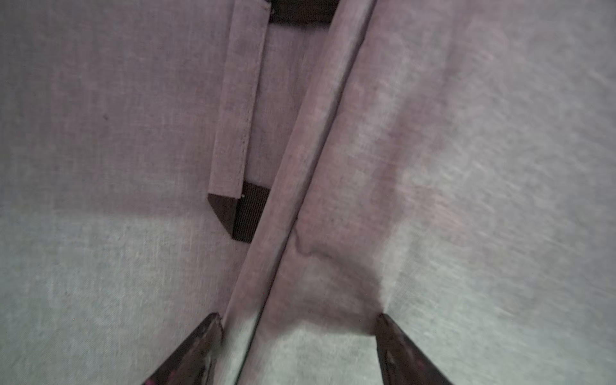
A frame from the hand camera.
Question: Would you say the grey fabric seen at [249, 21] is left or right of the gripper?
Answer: Easy: left.

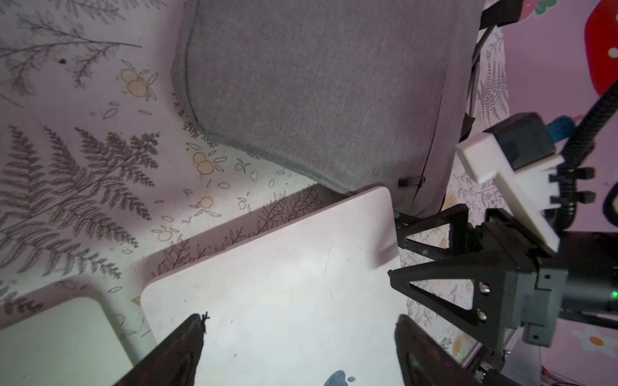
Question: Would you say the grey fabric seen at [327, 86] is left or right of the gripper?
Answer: Easy: right.

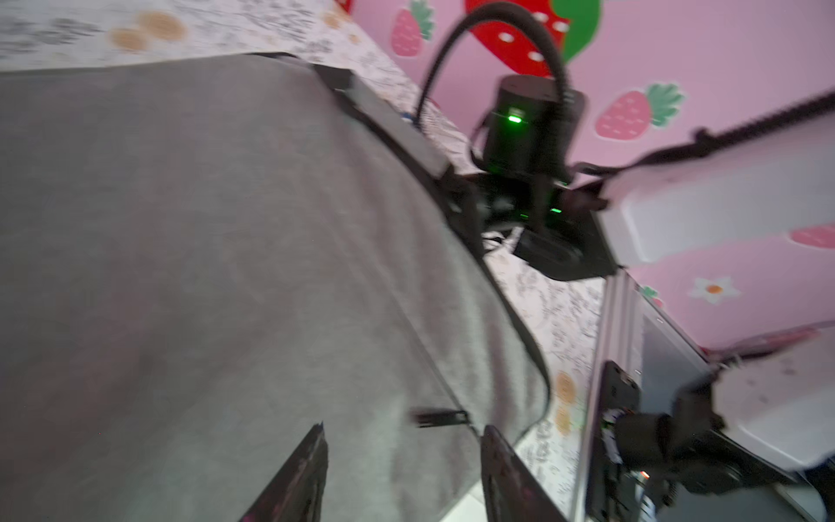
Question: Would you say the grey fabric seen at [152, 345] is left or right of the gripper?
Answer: Easy: left.

